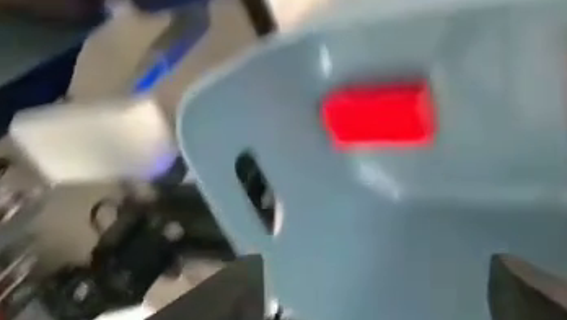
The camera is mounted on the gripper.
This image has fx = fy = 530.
Judging by eye, the surface at [554, 133] is 29.2 cm from the camera.
Relative to the camera, the surface at [362, 314] sits at a depth of 33.5 cm.
The 3D distance between the surface at [199, 297] and the surface at [554, 133] comes to 26.8 cm.
The surface at [199, 297] sits 8.6 cm from the camera.
The surface at [362, 314] and the surface at [338, 71] sit about 15.6 cm from each other.
